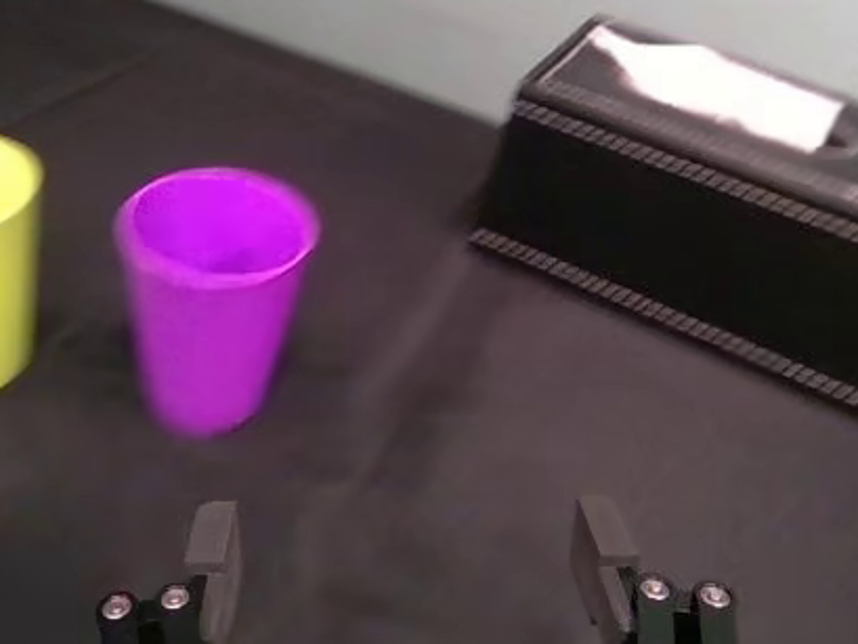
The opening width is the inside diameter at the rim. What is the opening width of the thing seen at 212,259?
0.059 meters
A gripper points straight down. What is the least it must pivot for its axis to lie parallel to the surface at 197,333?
7 degrees
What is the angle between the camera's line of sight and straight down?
50 degrees
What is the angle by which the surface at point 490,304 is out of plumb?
90 degrees
